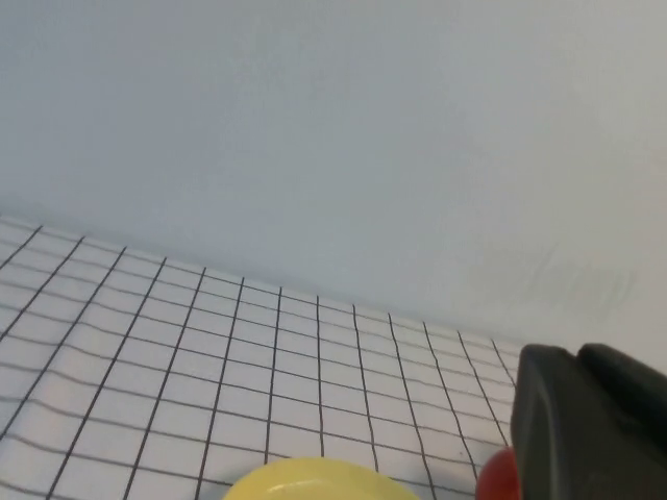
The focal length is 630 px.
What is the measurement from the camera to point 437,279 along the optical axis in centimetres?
79.5

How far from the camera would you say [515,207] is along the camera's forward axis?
756 millimetres

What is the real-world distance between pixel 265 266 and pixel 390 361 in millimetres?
200

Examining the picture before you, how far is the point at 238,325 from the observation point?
0.670 meters

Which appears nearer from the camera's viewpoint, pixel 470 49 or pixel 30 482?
pixel 30 482

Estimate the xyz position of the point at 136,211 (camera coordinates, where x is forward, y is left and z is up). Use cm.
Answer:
(73.6, 22.5, 5.4)

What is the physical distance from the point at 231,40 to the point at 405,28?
180 mm

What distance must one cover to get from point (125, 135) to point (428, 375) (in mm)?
421

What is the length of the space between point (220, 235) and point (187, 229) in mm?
40

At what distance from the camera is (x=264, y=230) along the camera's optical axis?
75.3 centimetres

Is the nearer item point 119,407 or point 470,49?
point 119,407

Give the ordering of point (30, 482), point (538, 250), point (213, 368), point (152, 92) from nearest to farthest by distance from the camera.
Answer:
point (30, 482)
point (213, 368)
point (152, 92)
point (538, 250)

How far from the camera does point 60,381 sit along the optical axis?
524 millimetres

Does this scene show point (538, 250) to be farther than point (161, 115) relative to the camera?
Yes

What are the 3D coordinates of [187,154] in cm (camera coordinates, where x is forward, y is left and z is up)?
(70.5, 15.9, 11.6)

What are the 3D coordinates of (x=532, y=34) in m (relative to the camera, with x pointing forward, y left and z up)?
(0.661, -0.211, 0.233)

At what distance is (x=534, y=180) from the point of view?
739 mm

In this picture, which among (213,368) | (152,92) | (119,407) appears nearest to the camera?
(119,407)

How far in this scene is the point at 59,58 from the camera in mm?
655

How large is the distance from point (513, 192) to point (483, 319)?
178 mm

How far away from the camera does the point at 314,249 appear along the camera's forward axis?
768 millimetres

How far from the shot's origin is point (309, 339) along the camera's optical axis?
26.91 inches

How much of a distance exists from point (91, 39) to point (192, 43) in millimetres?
102
